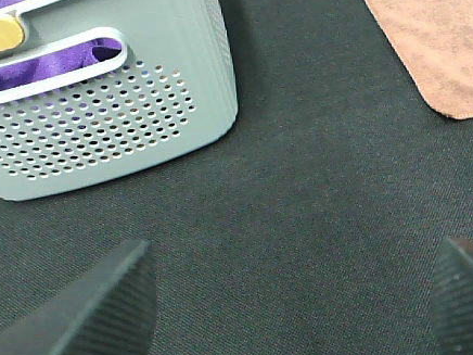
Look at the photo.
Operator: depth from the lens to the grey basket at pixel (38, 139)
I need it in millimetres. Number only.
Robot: 410
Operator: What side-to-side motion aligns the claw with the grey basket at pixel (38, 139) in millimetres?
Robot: left 189
